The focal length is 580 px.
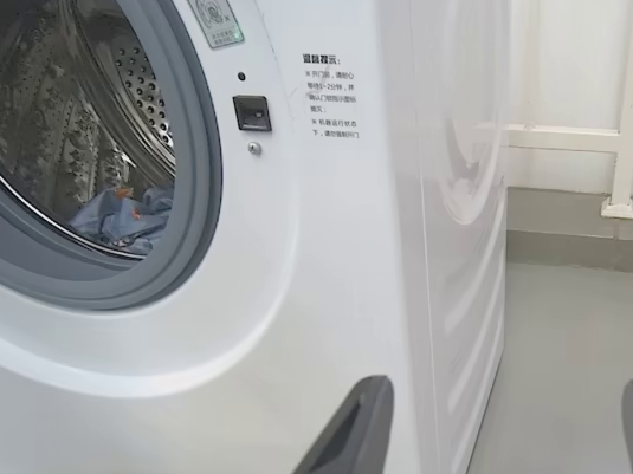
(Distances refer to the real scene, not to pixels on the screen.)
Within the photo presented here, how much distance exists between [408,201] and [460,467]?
1.143 feet

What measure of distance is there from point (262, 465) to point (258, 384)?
93 millimetres

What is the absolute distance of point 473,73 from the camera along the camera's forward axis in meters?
0.474

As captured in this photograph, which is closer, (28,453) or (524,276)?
(28,453)

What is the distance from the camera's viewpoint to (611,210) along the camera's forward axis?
100.0 cm

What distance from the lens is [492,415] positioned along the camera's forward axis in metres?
0.684

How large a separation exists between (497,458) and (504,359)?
18.4 cm

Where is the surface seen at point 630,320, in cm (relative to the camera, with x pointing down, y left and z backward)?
(12.6, -47.4, -80.4)

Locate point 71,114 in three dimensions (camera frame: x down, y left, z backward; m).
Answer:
(-0.123, 0.243, -0.703)

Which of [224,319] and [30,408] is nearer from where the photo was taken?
[224,319]

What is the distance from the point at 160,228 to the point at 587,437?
0.518 meters

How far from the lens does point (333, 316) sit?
40.9cm

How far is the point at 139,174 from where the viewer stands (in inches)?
28.00

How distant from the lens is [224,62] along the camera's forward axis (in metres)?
0.383

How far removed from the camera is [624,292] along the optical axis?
87.2cm

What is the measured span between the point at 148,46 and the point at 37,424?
0.394 metres

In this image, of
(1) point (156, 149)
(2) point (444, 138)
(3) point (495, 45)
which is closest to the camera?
(2) point (444, 138)

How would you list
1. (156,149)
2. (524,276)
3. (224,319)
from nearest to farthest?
1. (224,319)
2. (156,149)
3. (524,276)

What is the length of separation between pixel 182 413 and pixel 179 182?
20.3cm

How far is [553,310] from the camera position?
86.2 cm

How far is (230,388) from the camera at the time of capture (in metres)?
0.483

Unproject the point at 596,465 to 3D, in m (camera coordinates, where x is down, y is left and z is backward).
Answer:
(0.258, -0.306, -0.579)
